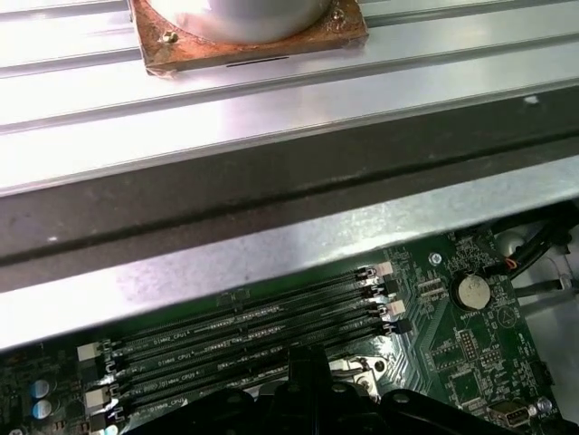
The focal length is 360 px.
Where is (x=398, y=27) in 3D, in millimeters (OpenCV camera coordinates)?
(85, -148, 272)

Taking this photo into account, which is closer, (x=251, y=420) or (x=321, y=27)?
(x=251, y=420)

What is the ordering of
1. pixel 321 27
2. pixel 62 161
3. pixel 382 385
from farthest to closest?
pixel 321 27, pixel 62 161, pixel 382 385

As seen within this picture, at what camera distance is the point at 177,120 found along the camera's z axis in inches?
9.13

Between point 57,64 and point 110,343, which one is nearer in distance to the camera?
point 110,343

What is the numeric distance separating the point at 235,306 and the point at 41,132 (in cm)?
16.1

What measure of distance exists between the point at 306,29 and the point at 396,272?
17.7 cm

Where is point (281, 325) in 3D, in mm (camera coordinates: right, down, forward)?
(-3, 55, 189)

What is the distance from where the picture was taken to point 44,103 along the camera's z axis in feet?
0.727

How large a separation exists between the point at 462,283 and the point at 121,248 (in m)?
0.202

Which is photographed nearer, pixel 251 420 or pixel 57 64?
pixel 251 420

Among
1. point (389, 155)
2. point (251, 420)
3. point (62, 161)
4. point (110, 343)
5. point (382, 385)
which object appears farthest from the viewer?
point (62, 161)

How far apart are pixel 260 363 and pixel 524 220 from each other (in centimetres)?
20.1

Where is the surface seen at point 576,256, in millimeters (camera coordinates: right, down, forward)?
(194, 24, 239)

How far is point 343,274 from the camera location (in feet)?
0.654

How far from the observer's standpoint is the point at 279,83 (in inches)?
9.79

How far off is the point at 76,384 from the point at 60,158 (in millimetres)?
130

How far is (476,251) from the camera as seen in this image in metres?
0.217

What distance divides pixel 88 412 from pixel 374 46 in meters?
0.286

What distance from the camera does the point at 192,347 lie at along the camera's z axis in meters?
0.181

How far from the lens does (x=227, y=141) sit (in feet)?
0.766

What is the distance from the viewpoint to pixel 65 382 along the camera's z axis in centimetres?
17.1

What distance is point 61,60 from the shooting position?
0.230 m
